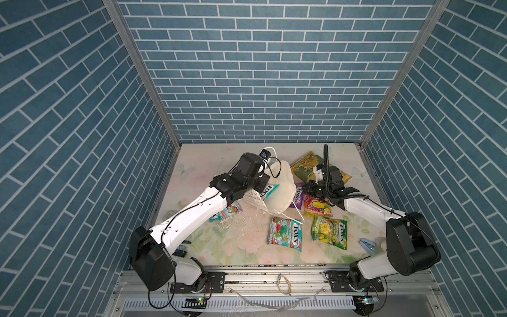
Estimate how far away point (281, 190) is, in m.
0.938
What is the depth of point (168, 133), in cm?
117.1
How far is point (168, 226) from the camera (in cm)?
43.6
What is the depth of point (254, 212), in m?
0.940
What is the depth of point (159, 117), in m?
1.078
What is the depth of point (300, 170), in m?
1.033
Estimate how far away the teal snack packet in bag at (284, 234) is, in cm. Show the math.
Edge pixels: (267, 232), (302, 236)
Physical span ≈ 15.4 cm
Apparent span = sqrt((302 - 267)^2 + (236 - 232)^2) = 35 px
Focal length ≈ 190 px
Distance from the camera = focal length * physical span / apparent span = 190 * 15.4 / 35 = 83.6 cm
